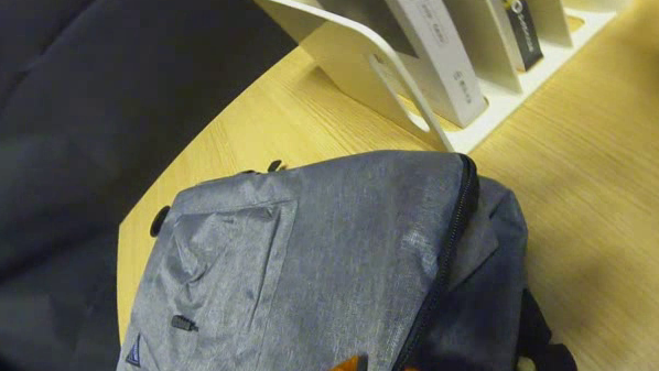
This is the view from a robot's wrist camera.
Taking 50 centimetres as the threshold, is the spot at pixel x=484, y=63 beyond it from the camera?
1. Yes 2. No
2
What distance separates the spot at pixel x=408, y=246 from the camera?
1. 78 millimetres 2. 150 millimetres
2
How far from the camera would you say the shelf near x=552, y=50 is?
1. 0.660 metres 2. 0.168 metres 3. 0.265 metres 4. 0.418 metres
3
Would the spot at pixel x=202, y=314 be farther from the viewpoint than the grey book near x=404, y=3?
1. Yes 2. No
1
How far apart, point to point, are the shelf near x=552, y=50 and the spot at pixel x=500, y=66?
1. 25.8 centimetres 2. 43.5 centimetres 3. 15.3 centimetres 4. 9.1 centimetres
4
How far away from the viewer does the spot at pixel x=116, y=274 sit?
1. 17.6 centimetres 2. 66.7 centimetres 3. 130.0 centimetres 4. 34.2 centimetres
2
